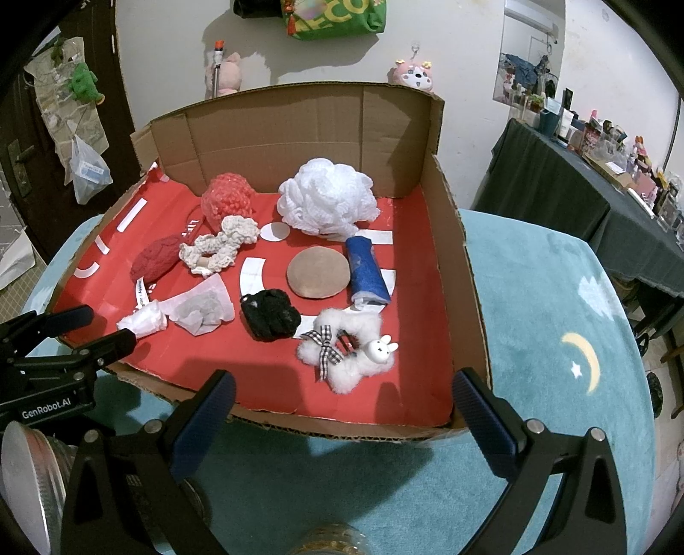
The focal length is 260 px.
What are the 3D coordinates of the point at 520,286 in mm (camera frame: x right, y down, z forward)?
(180, -10, 221)

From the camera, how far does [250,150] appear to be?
0.262 meters

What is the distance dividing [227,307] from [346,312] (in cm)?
9.2

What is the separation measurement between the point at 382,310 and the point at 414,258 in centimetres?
5.9

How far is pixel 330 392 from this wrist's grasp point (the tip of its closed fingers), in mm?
43

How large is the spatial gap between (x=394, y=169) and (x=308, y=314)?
18.9 centimetres

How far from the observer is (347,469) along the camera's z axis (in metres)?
0.134

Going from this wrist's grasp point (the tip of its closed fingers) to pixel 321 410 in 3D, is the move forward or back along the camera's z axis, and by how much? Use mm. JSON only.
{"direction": "forward", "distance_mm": 25}

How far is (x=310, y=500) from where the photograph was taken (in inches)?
4.79

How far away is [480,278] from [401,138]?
16.4 centimetres

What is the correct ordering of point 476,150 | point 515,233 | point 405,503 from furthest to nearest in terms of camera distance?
point 476,150
point 515,233
point 405,503

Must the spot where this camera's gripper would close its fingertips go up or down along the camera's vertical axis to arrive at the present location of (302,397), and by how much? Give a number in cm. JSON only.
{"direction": "down", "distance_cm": 2.9}

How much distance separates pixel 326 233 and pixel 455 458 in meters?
0.206

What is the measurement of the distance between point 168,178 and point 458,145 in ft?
3.500

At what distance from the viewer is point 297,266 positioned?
218mm

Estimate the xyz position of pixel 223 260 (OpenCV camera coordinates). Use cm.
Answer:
(-10.5, -3.2, 21.2)

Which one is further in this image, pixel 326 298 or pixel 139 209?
pixel 139 209

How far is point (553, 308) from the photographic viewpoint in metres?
0.204

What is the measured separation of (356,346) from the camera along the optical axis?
0.173m

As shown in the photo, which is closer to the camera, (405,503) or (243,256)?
(405,503)

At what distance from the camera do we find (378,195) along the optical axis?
0.295m

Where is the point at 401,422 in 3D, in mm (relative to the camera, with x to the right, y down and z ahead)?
(36, 78, 146)

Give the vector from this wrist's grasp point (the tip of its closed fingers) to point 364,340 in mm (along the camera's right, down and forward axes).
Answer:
(13, -7, 44)

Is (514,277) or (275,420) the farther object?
(514,277)

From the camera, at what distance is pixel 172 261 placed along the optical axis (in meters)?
0.220

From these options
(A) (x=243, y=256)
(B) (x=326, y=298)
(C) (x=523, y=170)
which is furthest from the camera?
(C) (x=523, y=170)

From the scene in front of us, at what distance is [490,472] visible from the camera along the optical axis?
0.124 metres
